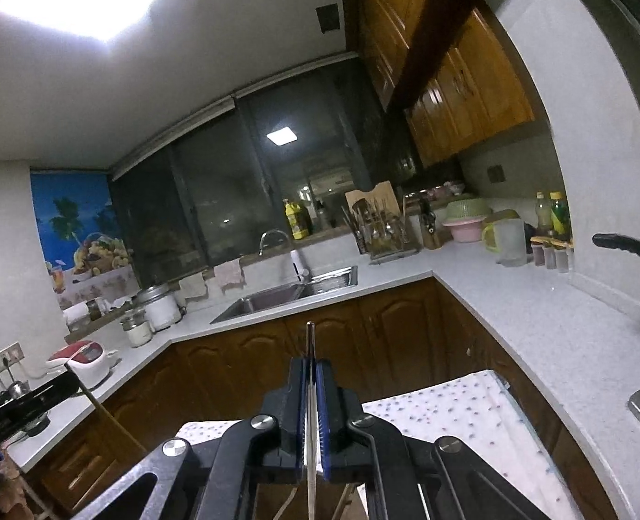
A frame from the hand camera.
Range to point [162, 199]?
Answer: 2060 mm
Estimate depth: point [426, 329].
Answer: 1229 mm
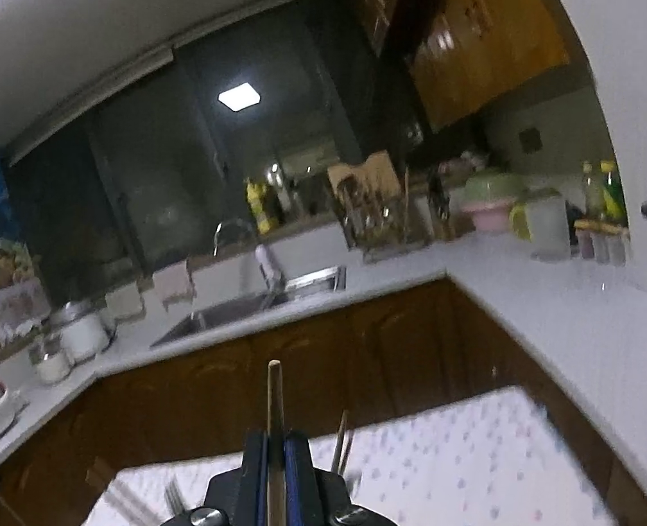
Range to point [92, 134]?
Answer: 1963 mm
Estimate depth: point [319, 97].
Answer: 1907 mm
